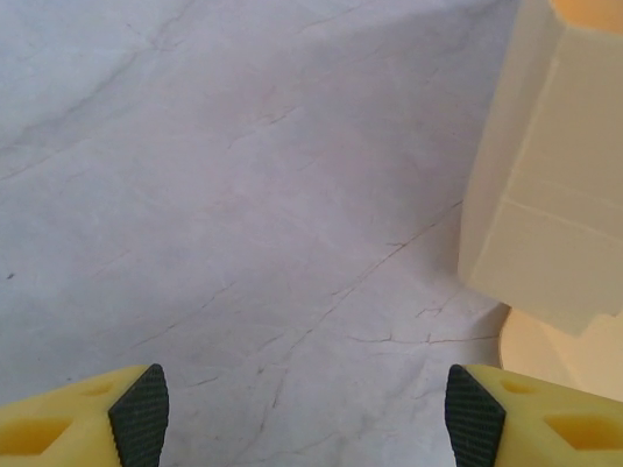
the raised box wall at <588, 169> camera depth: 10.8 centimetres.
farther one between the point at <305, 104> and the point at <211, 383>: The point at <305, 104>.
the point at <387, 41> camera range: 23.7 centimetres.
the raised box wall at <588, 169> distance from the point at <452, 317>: 8.7 centimetres.
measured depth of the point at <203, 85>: 21.1 centimetres.
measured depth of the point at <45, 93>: 19.9 centimetres.
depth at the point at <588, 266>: 12.9 centimetres.
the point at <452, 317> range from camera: 18.0 centimetres.
